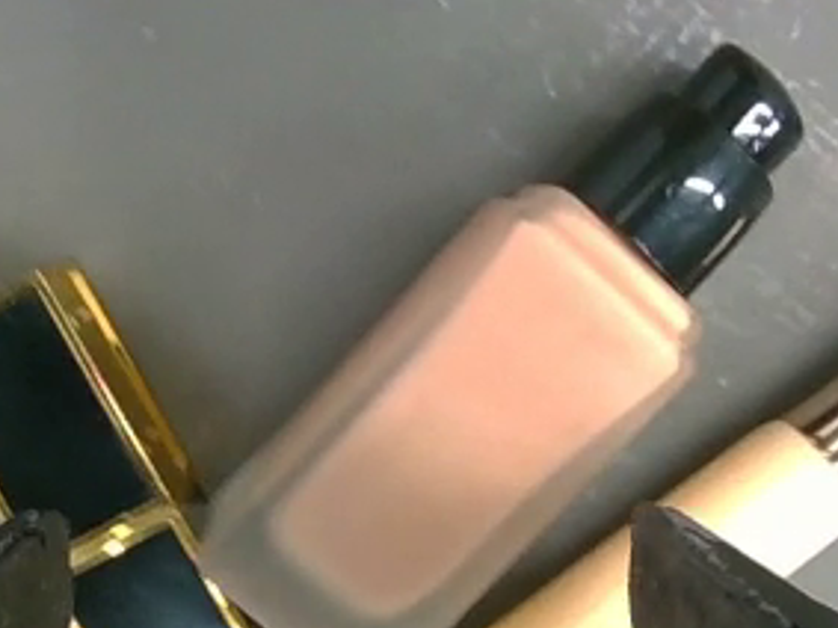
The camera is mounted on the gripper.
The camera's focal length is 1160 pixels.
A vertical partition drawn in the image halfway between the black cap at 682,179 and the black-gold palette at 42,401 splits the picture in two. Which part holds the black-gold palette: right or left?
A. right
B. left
B
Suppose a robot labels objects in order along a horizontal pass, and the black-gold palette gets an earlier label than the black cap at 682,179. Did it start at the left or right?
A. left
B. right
A
